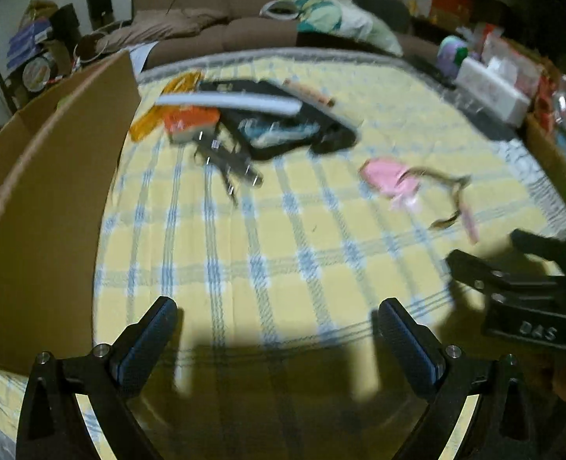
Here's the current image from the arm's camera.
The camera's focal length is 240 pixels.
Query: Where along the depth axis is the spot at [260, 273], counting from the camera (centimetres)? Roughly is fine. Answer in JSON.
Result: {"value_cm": 13}
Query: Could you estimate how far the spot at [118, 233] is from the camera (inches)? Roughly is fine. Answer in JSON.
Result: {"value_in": 6}
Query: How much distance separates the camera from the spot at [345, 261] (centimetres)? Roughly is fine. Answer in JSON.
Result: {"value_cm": 14}
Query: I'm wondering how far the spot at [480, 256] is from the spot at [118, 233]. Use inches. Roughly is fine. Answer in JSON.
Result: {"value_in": 11}
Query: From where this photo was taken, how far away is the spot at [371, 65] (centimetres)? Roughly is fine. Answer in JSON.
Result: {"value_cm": 38}
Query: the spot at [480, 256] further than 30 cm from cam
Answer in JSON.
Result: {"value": false}
